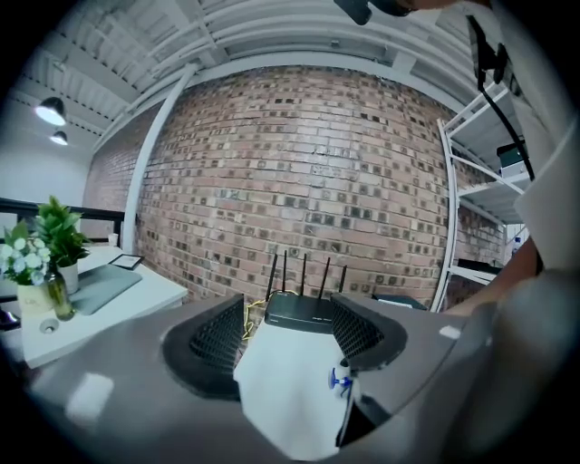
Operator: What's the camera depth reading for point (198, 131)? Use cm. Roughly is fine. Format: JSON
Robot: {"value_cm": 75}
Operator: I'm checking: point (363, 239) further than 90 cm from the camera? Format: JSON
Robot: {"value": false}
Operator: Under 27 cm from the camera, point (381, 132)? Format: JSON
Robot: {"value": false}
Operator: distance camera point (304, 140)
Use cm. Roughly is fine. Format: JSON
Robot: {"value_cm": 65}
Operator: Report the depth value at point (301, 234). Use cm. Roughly is fine. Format: JSON
Robot: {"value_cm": 64}
Operator: Estimate, in the real 3D scene, the distance from point (349, 203) to point (304, 140). Use cm. Roughly is fine. Format: JSON
Robot: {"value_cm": 41}
